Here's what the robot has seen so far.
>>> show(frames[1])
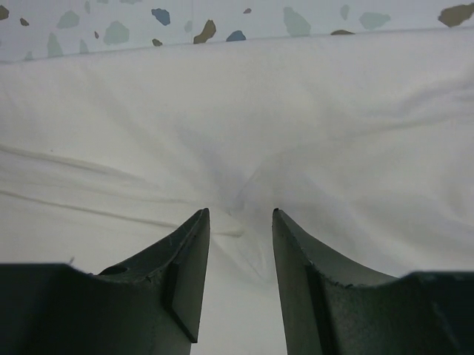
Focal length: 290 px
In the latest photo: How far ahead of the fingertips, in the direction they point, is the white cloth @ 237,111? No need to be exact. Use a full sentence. Moving straight along its axis, the tool tip reaches the level of the white cloth @ 237,111 after 9cm.
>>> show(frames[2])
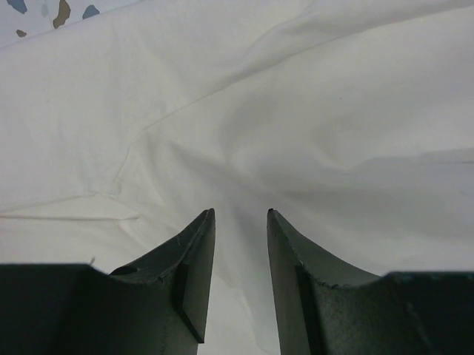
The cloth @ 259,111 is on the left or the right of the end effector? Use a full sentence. To grasp the cloth @ 259,111, the jaws have to slide right.
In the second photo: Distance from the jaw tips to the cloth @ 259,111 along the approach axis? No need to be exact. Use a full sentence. Projected onto the approach axis, the distance from the fingertips to the cloth @ 259,111 comes to 6cm.
